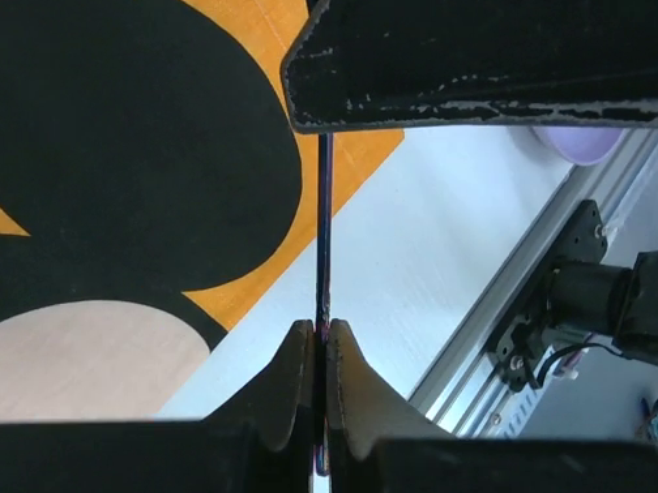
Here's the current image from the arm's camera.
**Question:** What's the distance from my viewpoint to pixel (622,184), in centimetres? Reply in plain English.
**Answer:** Approximately 55.5 cm.

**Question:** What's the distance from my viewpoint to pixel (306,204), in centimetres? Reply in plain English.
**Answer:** Approximately 29.3 cm.

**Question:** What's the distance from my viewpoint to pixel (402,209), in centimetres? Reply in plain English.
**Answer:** Approximately 34.8 cm.

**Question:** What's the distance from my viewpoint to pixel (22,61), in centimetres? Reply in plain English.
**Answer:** Approximately 19.8 cm.

